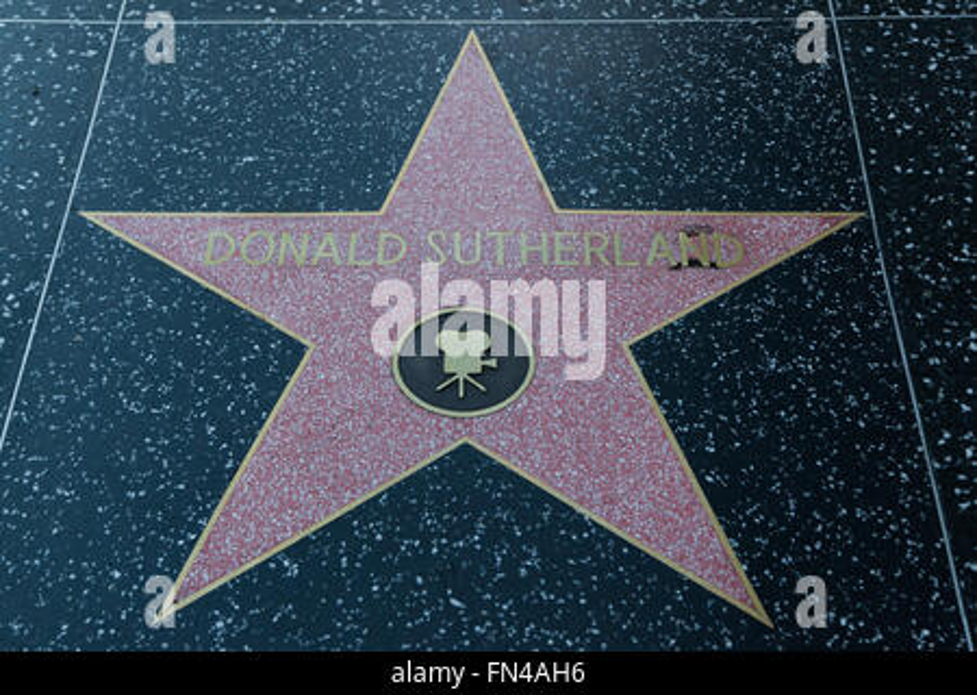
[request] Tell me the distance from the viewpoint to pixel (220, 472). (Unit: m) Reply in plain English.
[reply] In camera coordinates, pixel (220, 472) has a depth of 1.43 m.
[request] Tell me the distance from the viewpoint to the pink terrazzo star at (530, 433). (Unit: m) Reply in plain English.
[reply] In camera coordinates, the pink terrazzo star at (530, 433) has a depth of 1.45 m.
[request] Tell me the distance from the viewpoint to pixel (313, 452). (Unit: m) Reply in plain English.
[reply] In camera coordinates, pixel (313, 452) has a depth of 1.44 m.
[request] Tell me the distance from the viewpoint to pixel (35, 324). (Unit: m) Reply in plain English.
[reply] In camera coordinates, pixel (35, 324) has a depth of 1.53 m.
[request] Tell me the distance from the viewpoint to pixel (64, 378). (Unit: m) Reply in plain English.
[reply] In camera coordinates, pixel (64, 378) has a depth of 1.49 m.
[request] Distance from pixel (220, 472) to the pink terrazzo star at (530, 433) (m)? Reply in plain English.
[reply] The distance from the pink terrazzo star at (530, 433) to pixel (220, 472) is 0.34 m.
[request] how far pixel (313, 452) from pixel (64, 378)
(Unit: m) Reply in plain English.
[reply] The Euclidean distance from pixel (313, 452) to pixel (64, 378) measures 0.30 m.
